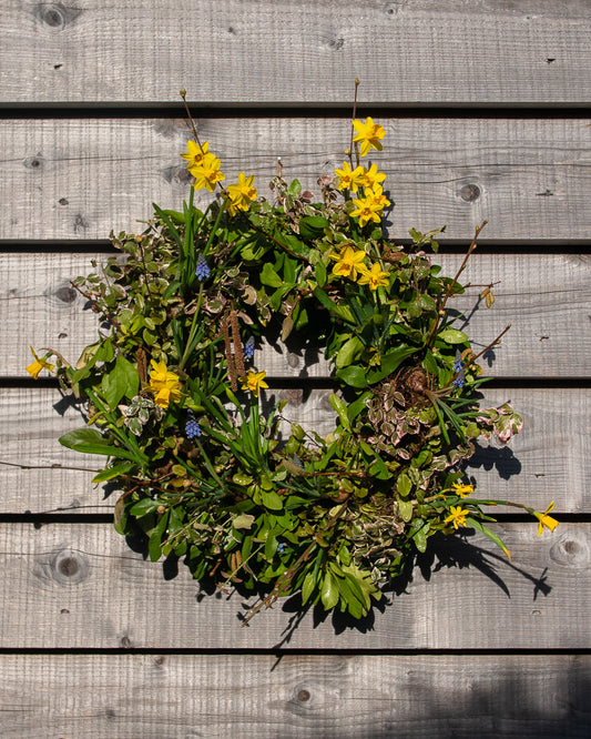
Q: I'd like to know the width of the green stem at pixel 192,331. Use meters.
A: 0.005 meters.
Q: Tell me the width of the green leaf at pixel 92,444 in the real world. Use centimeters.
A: 2.3 centimeters.
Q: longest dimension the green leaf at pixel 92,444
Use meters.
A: 0.077 meters.
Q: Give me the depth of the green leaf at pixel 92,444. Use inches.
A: 33.1 inches.
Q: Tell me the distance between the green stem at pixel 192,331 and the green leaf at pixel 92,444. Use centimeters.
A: 14.7 centimeters.
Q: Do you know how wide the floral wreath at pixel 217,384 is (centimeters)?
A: 43.0 centimeters.
